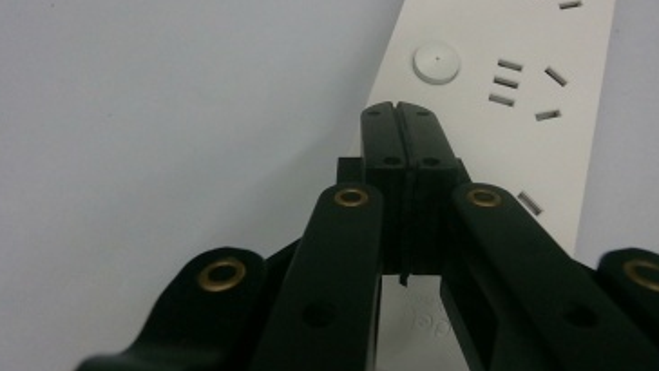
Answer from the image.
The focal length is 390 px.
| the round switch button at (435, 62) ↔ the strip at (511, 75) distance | 24 millimetres. |
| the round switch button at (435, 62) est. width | 15 millimetres. |
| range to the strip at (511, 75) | 124 millimetres. |
